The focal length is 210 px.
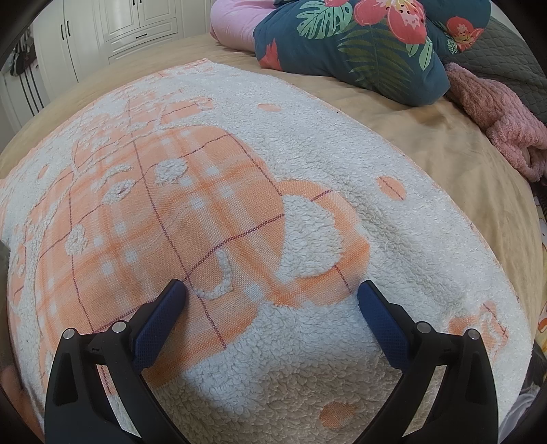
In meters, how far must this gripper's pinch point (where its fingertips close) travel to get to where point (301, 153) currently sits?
0.090

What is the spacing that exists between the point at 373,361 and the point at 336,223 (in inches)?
2.97

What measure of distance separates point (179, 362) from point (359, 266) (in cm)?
9.9

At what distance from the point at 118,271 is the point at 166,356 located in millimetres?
54

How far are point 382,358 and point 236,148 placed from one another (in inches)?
6.17

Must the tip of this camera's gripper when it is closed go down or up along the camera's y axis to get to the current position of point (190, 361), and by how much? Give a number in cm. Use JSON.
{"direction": "down", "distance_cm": 2.4}

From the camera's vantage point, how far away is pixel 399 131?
180 millimetres

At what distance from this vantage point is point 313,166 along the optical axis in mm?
135

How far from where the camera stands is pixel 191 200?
0.386 ft

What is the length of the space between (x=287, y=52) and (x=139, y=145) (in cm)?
26.7

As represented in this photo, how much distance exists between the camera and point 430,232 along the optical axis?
107mm

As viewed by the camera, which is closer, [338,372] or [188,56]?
[338,372]

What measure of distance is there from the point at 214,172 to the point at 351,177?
0.091m

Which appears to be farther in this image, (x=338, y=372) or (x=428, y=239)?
(x=428, y=239)

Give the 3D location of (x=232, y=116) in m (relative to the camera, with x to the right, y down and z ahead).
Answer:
(-0.035, -0.098, 0.170)

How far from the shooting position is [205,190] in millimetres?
122

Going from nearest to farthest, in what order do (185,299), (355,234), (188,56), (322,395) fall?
1. (322,395)
2. (185,299)
3. (355,234)
4. (188,56)

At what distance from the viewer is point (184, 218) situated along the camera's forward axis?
0.111 meters

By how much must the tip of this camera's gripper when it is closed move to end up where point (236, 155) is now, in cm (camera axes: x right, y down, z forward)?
(-2.5, -8.4, 0.9)

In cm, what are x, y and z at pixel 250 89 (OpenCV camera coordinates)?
(-2.4, -15.7, 20.8)

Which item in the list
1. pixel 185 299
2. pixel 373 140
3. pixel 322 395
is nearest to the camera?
pixel 322 395

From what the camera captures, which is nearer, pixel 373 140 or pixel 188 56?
pixel 373 140

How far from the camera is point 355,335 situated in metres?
0.080

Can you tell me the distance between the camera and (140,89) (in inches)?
9.84

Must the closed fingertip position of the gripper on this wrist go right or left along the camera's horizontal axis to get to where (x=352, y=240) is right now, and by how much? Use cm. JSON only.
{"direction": "right", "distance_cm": 4.3}

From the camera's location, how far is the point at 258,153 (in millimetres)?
140

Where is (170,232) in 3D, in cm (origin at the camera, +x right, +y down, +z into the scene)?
(-5.6, 0.4, 10.6)
